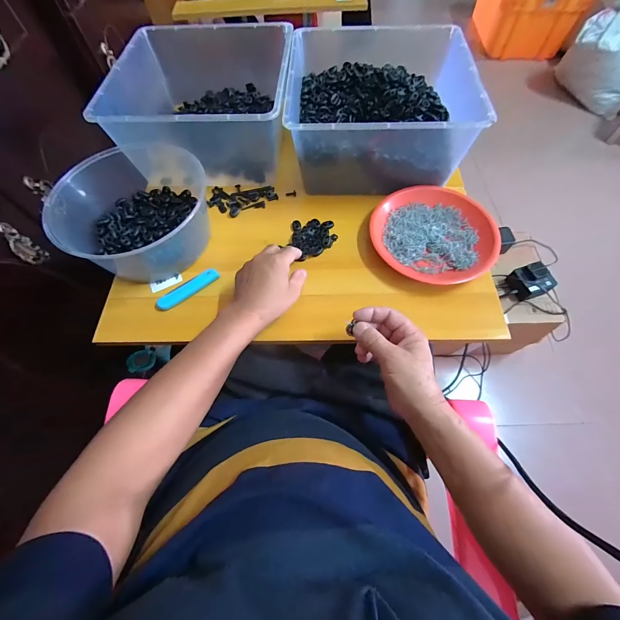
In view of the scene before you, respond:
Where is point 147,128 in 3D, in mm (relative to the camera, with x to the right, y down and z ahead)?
(-277, -309, 523)

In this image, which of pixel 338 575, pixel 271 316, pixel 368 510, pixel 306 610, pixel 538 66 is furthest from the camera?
pixel 538 66

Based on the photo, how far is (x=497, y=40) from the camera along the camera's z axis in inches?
64.26

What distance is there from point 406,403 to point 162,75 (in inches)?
30.82

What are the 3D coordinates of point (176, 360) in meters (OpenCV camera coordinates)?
(-0.148, 0.056, 0.339)

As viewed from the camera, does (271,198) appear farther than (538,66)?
No

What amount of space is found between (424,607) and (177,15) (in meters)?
1.42

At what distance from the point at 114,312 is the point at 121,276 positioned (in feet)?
0.20

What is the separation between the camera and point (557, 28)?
1.56 meters

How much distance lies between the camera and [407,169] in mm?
491

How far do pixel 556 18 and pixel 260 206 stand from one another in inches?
82.62

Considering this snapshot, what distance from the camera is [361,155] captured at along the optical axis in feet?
1.59

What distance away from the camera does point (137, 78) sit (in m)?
0.58

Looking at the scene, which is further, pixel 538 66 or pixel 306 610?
pixel 538 66

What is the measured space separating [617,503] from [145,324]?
116.2cm

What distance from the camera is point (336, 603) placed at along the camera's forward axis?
18.8 cm

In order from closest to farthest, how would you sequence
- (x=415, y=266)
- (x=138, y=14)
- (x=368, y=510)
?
(x=368, y=510) < (x=415, y=266) < (x=138, y=14)

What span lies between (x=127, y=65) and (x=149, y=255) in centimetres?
37.0

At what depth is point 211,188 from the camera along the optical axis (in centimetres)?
57.6

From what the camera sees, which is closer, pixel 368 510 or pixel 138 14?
pixel 368 510

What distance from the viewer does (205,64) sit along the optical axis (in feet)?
2.19

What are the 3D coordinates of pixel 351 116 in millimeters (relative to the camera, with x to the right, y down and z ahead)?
(79, -366, 580)

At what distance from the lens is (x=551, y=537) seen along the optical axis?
27.6cm
